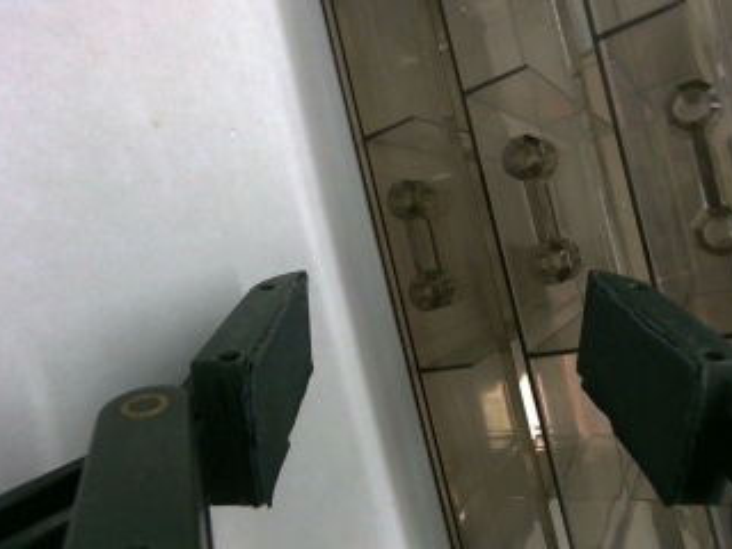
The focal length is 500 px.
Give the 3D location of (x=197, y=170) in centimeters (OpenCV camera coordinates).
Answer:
(-3.5, -2.2, 10.6)

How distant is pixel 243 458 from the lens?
6.5cm

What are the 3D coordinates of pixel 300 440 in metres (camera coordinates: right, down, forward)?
(-0.014, 0.037, 0.112)

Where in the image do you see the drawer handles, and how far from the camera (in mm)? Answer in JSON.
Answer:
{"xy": [419, 243], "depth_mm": 139}

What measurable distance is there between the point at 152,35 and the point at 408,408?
0.112 m

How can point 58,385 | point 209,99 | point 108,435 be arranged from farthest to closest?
point 209,99 → point 58,385 → point 108,435

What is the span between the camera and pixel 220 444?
0.214ft

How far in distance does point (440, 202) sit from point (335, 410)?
6.1 cm

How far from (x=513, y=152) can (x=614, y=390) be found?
59 mm

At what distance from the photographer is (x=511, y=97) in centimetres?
12.1

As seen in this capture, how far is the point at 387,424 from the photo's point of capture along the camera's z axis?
0.136 metres

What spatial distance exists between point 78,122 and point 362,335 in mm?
80

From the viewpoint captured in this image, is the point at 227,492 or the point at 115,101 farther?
the point at 115,101

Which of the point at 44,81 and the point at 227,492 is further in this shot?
the point at 44,81

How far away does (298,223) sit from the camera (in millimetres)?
126

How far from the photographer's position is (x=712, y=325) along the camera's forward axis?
0.333 feet

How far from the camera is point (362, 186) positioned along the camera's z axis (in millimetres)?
149

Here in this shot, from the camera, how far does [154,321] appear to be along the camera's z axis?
0.093 m
